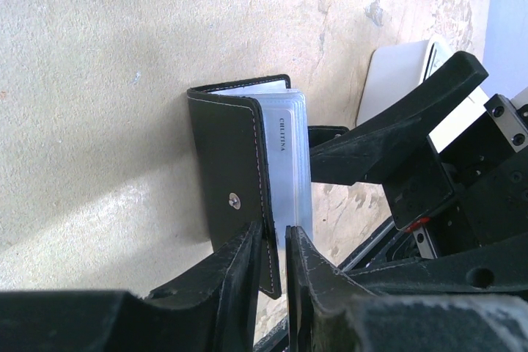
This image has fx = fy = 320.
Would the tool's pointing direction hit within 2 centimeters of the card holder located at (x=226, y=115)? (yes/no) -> no
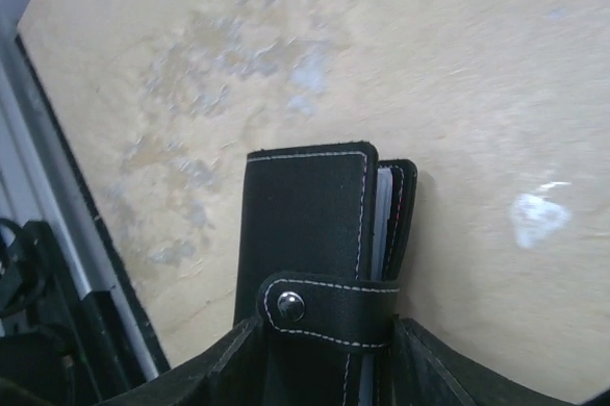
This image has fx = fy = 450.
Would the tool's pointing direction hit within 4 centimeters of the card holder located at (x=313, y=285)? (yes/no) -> yes
